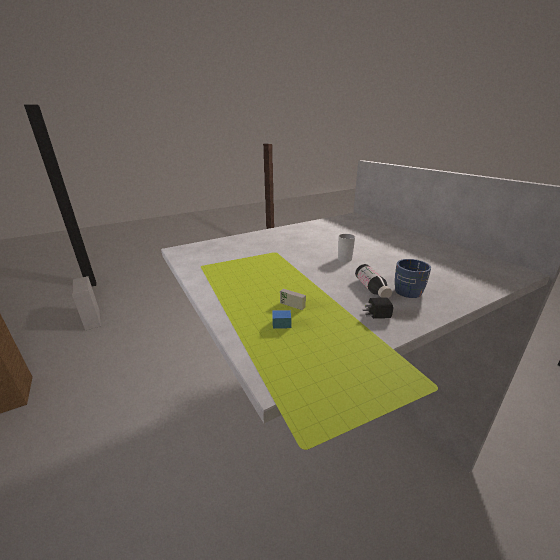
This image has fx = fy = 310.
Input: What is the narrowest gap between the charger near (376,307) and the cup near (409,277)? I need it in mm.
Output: 80 millimetres
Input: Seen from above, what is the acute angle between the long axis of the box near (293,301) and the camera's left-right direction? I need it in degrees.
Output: 33 deg
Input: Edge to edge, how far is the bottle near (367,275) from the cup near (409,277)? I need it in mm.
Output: 23 millimetres
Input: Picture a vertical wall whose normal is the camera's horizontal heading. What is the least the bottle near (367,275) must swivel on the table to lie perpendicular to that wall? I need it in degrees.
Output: 12 deg
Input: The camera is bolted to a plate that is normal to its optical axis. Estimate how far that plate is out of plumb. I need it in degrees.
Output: 27 deg
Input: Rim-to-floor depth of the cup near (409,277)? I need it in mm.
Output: 71 millimetres
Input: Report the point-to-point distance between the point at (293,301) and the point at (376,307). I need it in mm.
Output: 186 millimetres
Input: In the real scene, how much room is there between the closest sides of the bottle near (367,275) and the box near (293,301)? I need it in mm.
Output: 172 millimetres
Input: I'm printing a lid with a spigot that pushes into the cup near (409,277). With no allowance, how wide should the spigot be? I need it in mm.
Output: 71 millimetres
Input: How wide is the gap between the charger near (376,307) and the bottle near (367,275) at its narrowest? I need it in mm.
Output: 28 millimetres
